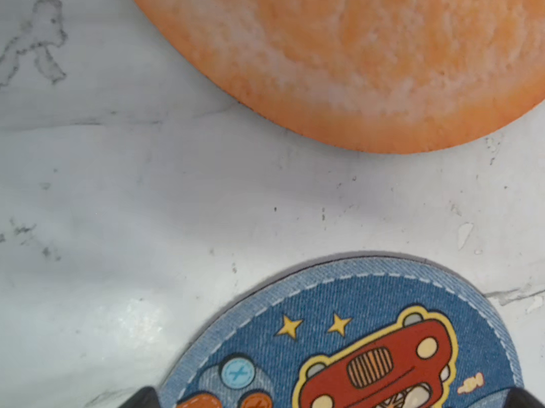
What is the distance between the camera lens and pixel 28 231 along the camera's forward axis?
0.412ft

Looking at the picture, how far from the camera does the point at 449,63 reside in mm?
117

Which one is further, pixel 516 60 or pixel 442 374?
pixel 442 374

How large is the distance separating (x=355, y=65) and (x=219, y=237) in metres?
0.07

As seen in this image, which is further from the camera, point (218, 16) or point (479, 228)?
point (479, 228)

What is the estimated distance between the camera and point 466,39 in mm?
116

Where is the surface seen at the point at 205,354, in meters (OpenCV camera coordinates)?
(-0.024, 0.053, 0.134)

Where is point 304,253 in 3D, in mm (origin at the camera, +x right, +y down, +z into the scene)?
(13, 18, 133)

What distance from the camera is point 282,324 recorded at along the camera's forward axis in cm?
13.3

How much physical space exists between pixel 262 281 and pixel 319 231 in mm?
29

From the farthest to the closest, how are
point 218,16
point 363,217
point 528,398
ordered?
point 363,217
point 218,16
point 528,398

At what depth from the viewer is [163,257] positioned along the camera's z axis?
12.9 centimetres

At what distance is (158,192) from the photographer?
0.12 meters

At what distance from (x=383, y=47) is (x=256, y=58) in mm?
44

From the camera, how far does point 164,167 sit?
0.407ft

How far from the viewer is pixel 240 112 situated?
12.2 centimetres

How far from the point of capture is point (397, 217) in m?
0.13

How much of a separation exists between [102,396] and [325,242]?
9.6 cm

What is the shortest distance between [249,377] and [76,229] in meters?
0.08

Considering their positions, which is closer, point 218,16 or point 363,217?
point 218,16

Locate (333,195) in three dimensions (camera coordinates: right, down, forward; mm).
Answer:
(24, -3, 129)

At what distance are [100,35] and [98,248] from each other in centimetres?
6.3

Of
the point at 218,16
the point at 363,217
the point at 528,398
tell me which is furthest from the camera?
the point at 363,217
